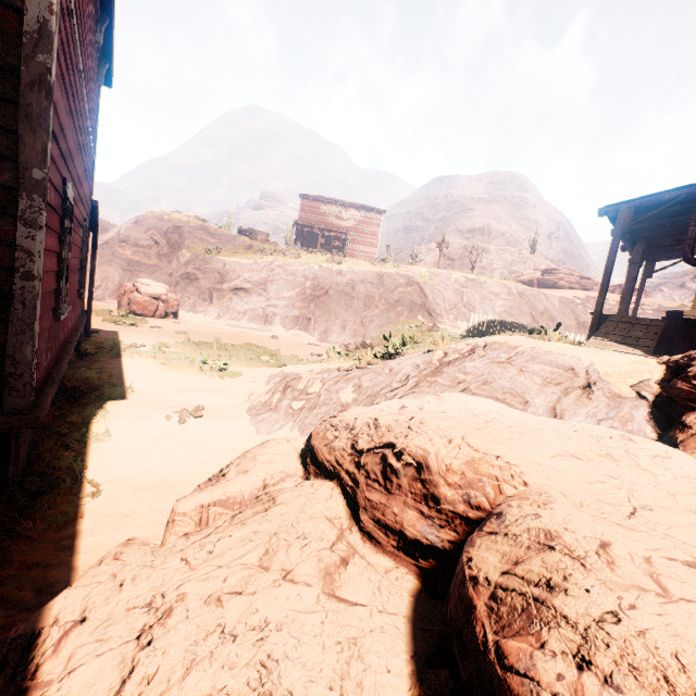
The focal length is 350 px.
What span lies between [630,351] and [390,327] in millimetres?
16033

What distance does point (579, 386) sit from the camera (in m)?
3.84

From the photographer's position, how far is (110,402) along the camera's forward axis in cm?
634

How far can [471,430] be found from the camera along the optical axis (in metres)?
2.62

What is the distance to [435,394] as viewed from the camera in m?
4.70

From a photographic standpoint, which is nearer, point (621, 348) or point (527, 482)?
point (527, 482)

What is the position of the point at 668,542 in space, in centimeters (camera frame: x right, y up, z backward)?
(132, -80, -143)

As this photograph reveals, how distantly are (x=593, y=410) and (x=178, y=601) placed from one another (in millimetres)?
3834

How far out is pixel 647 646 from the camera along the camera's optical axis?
928 mm

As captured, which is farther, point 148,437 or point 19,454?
point 148,437

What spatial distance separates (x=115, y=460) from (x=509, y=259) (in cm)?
5397

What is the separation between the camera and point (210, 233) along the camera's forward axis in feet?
110

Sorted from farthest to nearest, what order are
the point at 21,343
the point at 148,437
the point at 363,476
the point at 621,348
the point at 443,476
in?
1. the point at 621,348
2. the point at 148,437
3. the point at 21,343
4. the point at 363,476
5. the point at 443,476

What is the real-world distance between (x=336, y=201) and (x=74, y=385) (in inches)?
1562

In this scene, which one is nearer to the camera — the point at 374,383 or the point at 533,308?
the point at 374,383

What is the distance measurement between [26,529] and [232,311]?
22.3 meters

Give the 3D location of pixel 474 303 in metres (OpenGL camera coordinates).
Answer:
(9.36, 3.26, -25.72)

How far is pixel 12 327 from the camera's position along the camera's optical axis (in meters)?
2.93

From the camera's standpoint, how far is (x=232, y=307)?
24516 mm

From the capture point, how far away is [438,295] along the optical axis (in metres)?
25.9

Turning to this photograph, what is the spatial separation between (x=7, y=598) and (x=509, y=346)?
5732 mm

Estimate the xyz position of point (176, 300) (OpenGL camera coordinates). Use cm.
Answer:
(-1031, 285, -2095)

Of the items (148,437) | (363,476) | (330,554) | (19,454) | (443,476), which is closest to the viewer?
(330,554)
